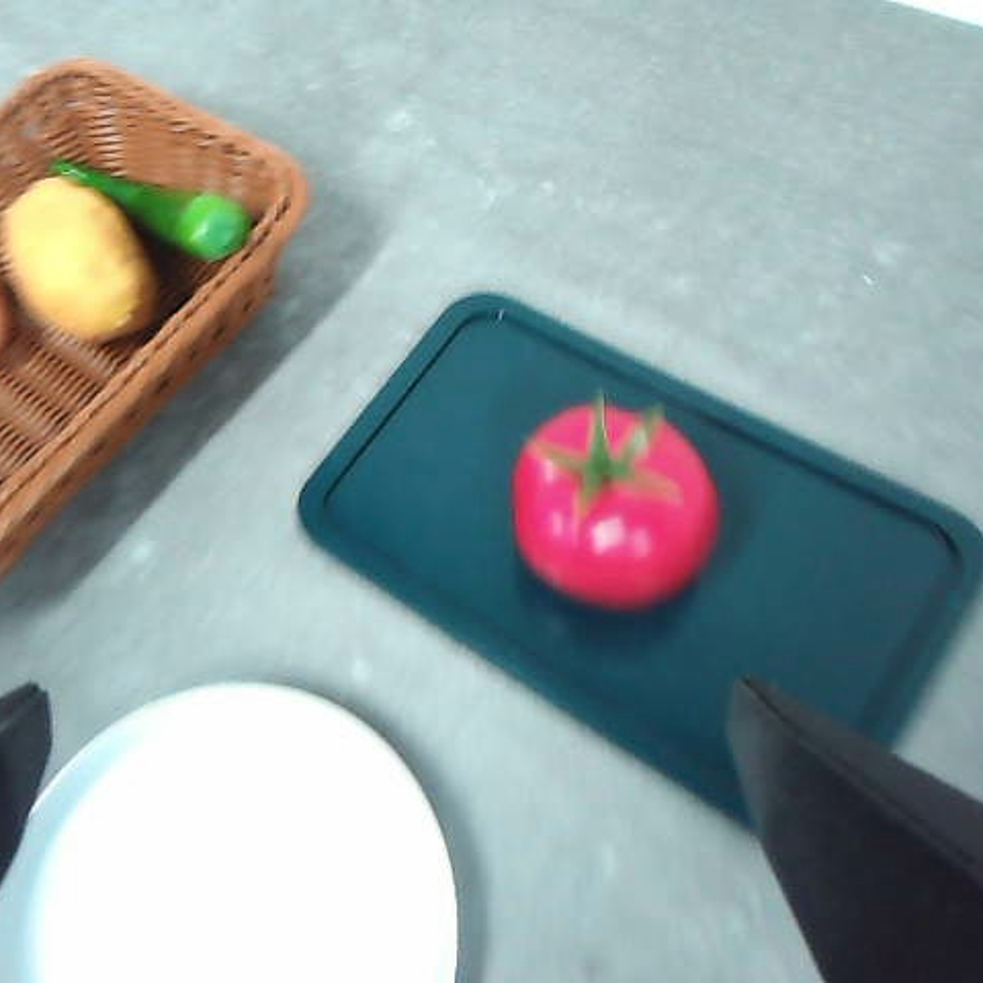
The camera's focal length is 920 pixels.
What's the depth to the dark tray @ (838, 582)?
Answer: 386 mm
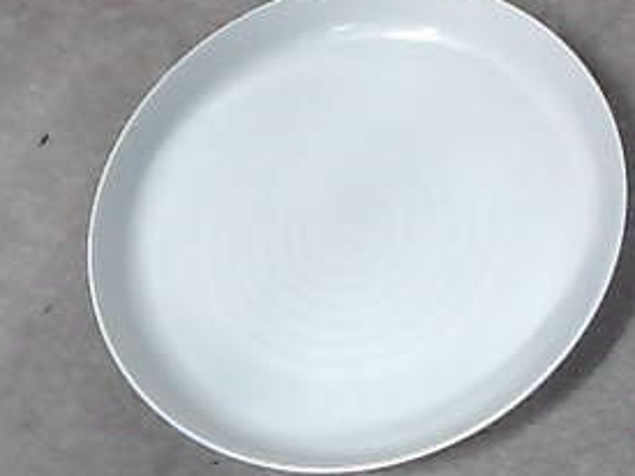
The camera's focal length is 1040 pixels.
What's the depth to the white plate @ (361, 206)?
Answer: 367 mm
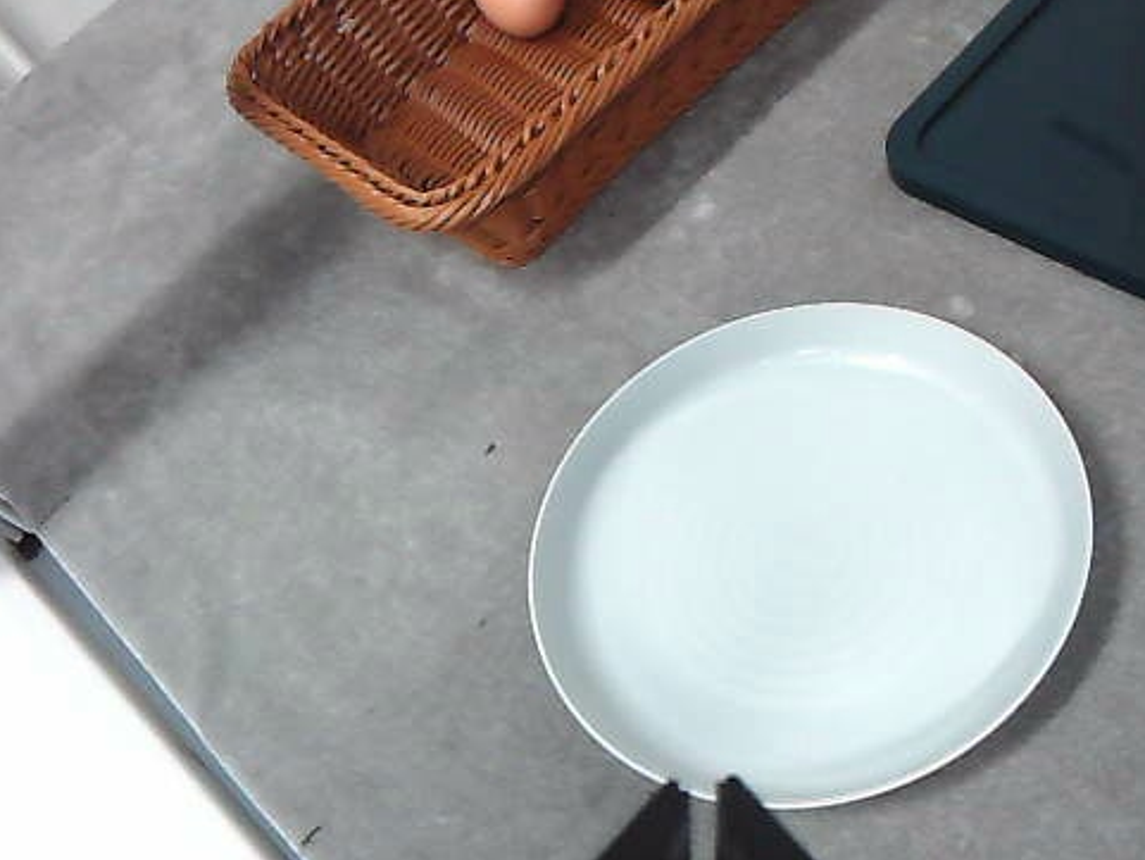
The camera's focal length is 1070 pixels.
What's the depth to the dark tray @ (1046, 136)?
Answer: 415 mm
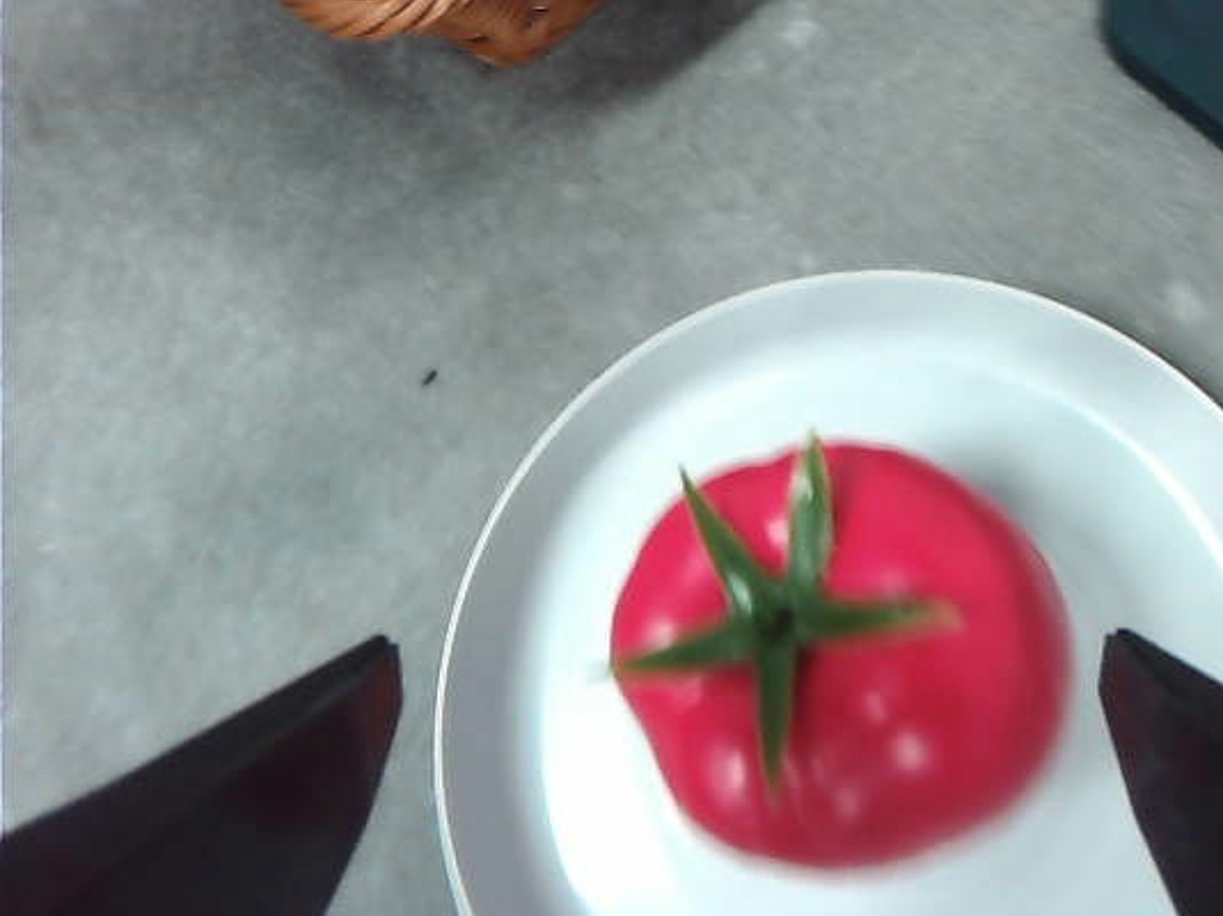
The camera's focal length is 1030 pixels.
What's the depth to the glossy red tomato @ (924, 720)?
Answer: 162 mm
